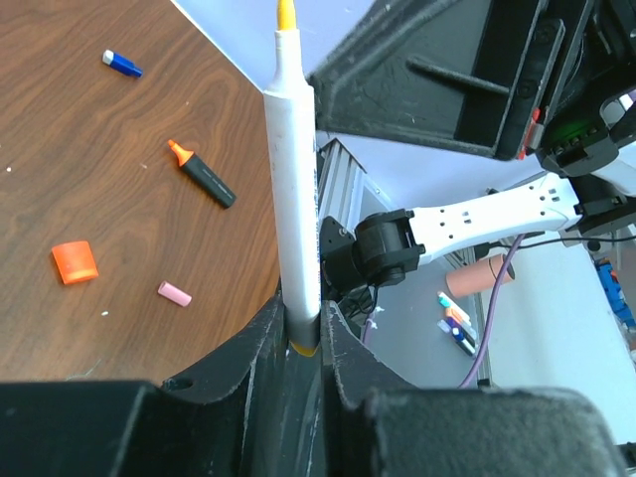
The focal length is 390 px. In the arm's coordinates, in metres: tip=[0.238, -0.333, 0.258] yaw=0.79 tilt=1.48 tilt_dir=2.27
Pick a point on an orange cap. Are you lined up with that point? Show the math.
Orange cap: pixel (74, 257)
Where the gripper would land, going straight down: (84, 403)
Error right in the image ≈ -0.047 m
Error up in the image ≈ 0.103 m
Image right, in the arm's axes = (cos(yaw), sin(yaw)) = (cos(0.79), sin(0.79)) = (0.704, 0.710)
Image up, in the arm's axes = (-sin(yaw), cos(yaw)) = (-0.710, 0.704)
Move = error right × image right + error up × image up = -0.047 × (0.704, 0.710) + 0.103 × (-0.710, 0.704) = (-0.106, 0.039) m
New position = tip + move = (0.238, -0.333) + (-0.106, 0.039) = (0.132, -0.294) m
Distance to move = √((-0.106)² + 0.039²) = 0.113 m
Lined up (within 0.02 m)? 0.113 ≥ 0.02, so no
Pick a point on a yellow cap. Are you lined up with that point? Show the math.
Yellow cap: pixel (283, 19)
Where the gripper would land, going straight down: (84, 403)
Error right in the image ≈ -0.066 m (measured parallel to the ground, though from here the point appears right of the landing spot)
Error up in the image ≈ 0.029 m
Image right, in the arm's axes = (cos(yaw), sin(yaw)) = (cos(0.79), sin(0.79)) = (0.704, 0.710)
Image up, in the arm's axes = (-sin(yaw), cos(yaw)) = (-0.710, 0.704)
Move = error right × image right + error up × image up = -0.066 × (0.704, 0.710) + 0.029 × (-0.710, 0.704) = (-0.067, -0.026) m
New position = tip + move = (0.238, -0.333) + (-0.067, -0.026) = (0.171, -0.359) m
Distance to move = √((-0.067)² + (-0.026)²) = 0.072 m
Lined up (within 0.02 m)? 0.072 ≥ 0.02, so no
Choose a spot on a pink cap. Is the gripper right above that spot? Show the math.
Pink cap: pixel (166, 290)
Where the gripper would land, going straight down: (84, 403)
Error right in the image ≈ 0.037 m
Error up in the image ≈ 0.107 m
Image right, in the arm's axes = (cos(yaw), sin(yaw)) = (cos(0.79), sin(0.79)) = (0.704, 0.710)
Image up, in the arm's axes = (-sin(yaw), cos(yaw)) = (-0.710, 0.704)
Move = error right × image right + error up × image up = 0.037 × (0.704, 0.710) + 0.107 × (-0.710, 0.704) = (-0.050, 0.102) m
New position = tip + move = (0.238, -0.333) + (-0.050, 0.102) = (0.188, -0.231) m
Distance to move = √((-0.050)² + 0.102²) = 0.114 m
Lined up (within 0.02 m)? 0.114 ≥ 0.02, so no
